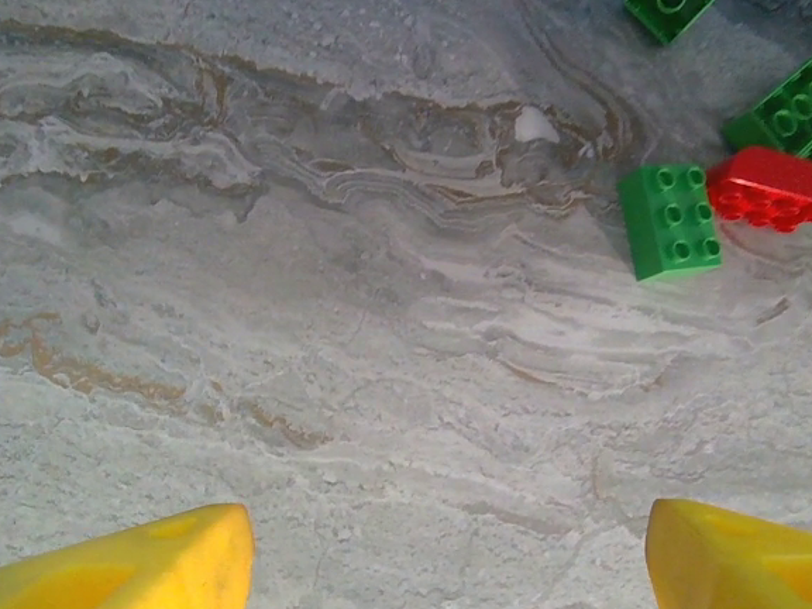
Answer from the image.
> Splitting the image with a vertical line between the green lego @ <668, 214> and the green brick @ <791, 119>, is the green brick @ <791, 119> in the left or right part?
right
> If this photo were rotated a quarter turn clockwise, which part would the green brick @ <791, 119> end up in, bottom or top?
bottom
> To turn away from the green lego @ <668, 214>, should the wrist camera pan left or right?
left
